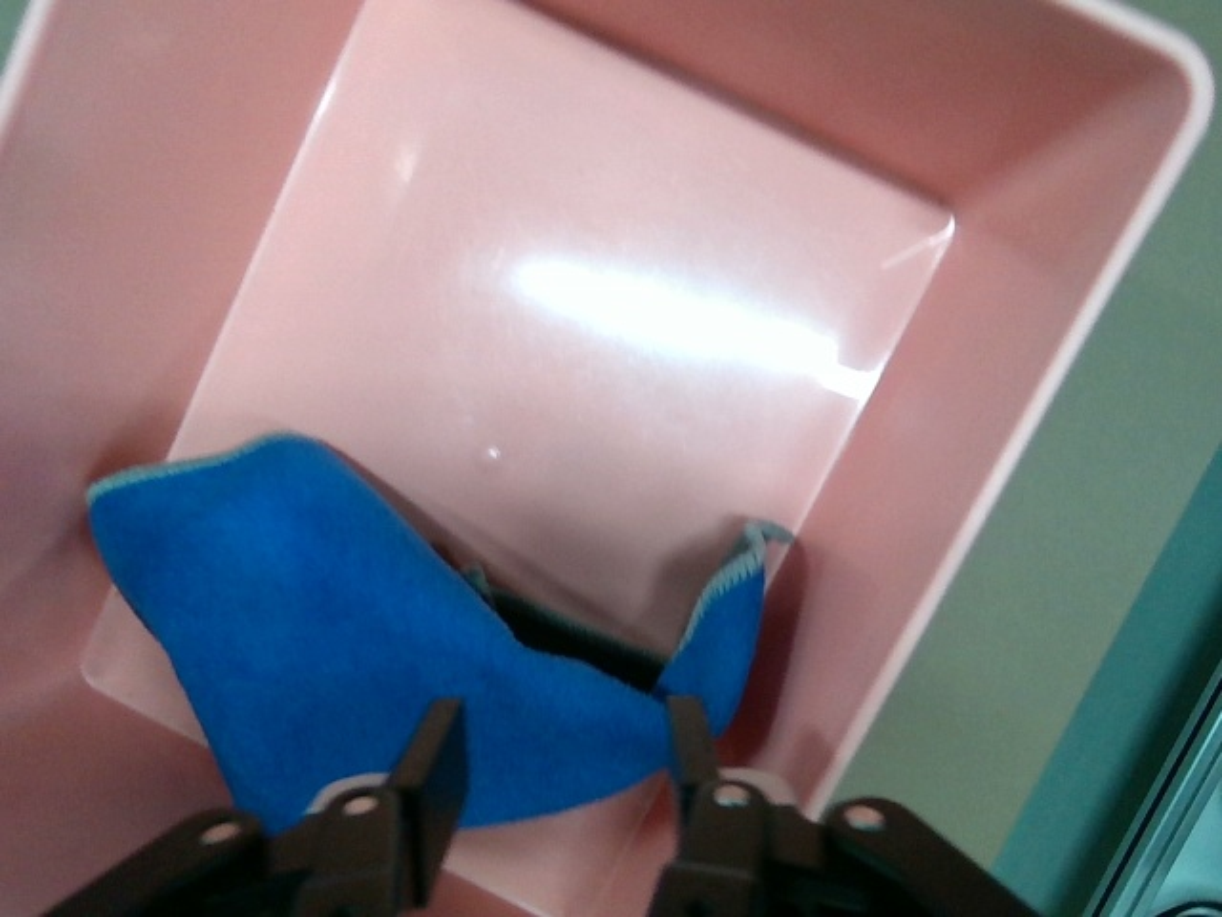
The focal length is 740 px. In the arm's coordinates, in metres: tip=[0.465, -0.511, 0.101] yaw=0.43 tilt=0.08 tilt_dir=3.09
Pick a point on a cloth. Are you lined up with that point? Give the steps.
Cloth: pixel (363, 650)
Where the gripper would land: (583, 673)
Gap right in the picture ≈ -0.067 m
Gap up in the picture ≈ 0.001 m
Picture right, in the arm's axes = (cos(yaw), sin(yaw)) = (cos(0.43), sin(0.43)) = (0.909, 0.417)
Picture up, in the arm's axes = (-sin(yaw), cos(yaw)) = (-0.417, 0.909)
Move = gap right · picture right + gap up · picture up = -0.067 · (0.909, 0.417) + 0.001 · (-0.417, 0.909) = (-0.061, -0.027) m
New position = tip + move = (0.465, -0.511) + (-0.061, -0.027) = (0.404, -0.538) m
Distance to move = √((-0.061)² + (-0.027)²) = 0.067 m
Lined up (within 0.02 m)? 0.067 ≥ 0.02, so no
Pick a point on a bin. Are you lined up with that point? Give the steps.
Bin: pixel (631, 306)
Where the gripper would land: (583, 673)
Gap right in the picture ≈ 0.011 m
Gap up in the picture ≈ 0.106 m
Picture right, in the arm's axes = (cos(yaw), sin(yaw)) = (cos(0.43), sin(0.43)) = (0.909, 0.417)
Picture up, in the arm's axes = (-sin(yaw), cos(yaw)) = (-0.417, 0.909)
Move = gap right · picture right + gap up · picture up = 0.011 · (0.909, 0.417) + 0.106 · (-0.417, 0.909) = (-0.034, 0.101) m
New position = tip + move = (0.465, -0.511) + (-0.034, 0.101) = (0.431, -0.410) m
Distance to move = √((-0.034)² + 0.101²) = 0.107 m
Lined up (within 0.02 m)? 0.107 ≥ 0.02, so no
